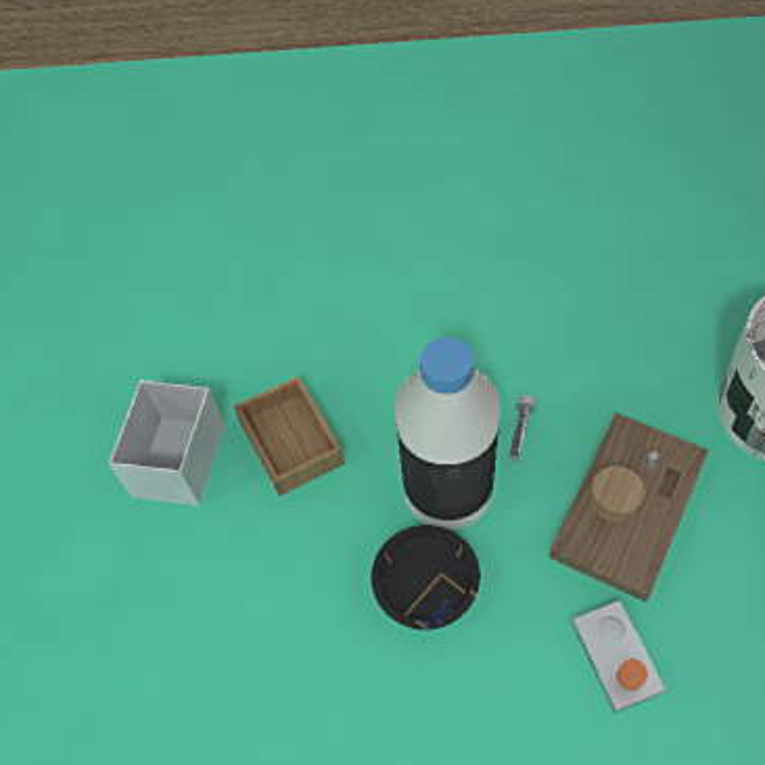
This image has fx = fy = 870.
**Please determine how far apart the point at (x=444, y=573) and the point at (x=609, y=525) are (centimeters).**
Around 11.7 cm.

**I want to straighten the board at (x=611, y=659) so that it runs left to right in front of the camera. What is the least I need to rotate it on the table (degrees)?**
Around 71 deg.

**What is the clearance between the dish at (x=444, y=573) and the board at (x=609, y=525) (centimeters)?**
Around 4.9 cm.

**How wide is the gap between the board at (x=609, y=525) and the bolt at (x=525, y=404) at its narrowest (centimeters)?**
Around 4.8 cm.

